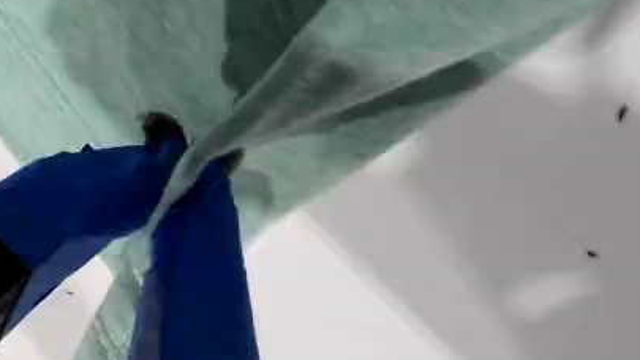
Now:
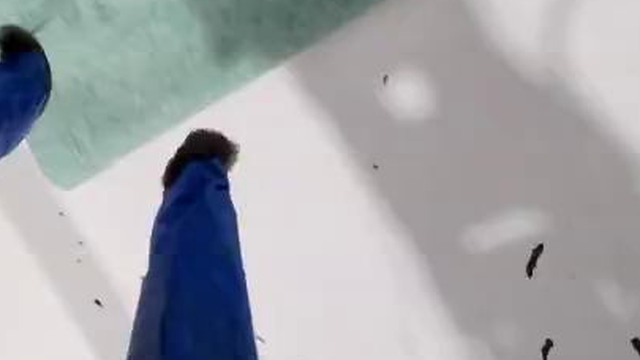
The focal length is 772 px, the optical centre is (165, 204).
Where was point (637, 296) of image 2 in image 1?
out of view
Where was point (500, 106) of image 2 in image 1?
out of view
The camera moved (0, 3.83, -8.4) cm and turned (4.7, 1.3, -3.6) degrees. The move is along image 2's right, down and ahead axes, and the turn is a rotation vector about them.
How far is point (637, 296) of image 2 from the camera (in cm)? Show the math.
Same point in image 1: out of view, so can't triangulate
Depth ≈ 20.1 cm
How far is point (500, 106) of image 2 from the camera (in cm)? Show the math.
Same point in image 1: out of view, so can't triangulate
Depth ≈ 19.5 cm
